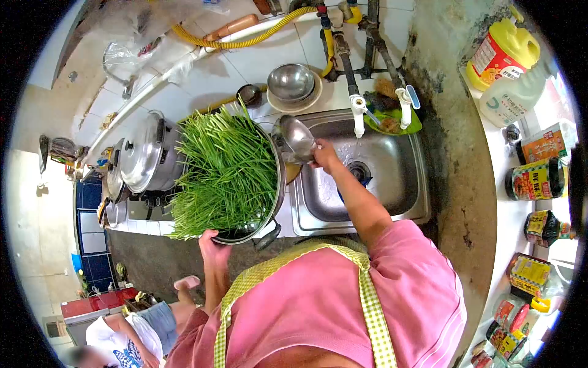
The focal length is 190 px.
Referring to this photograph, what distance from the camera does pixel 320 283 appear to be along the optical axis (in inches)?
8.91

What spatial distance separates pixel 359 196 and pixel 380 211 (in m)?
0.058

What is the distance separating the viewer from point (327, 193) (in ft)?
2.489

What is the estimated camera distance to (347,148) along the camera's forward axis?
761 millimetres

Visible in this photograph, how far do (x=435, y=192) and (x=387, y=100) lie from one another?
354mm

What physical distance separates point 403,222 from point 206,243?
42.7 cm

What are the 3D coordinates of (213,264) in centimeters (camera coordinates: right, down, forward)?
(-19.8, 17.7, 39.6)

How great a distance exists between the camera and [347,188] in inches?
17.32

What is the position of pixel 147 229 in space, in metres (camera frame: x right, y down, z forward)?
(-0.888, 0.229, 0.851)

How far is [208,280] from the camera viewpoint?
0.386 meters

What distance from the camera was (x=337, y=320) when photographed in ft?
0.515

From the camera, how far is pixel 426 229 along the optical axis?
53.5 cm

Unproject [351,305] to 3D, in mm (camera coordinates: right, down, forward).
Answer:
(60, 124, 172)

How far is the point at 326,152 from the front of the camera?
486mm

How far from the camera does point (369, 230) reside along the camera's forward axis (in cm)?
37.4

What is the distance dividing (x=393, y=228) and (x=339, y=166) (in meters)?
0.223
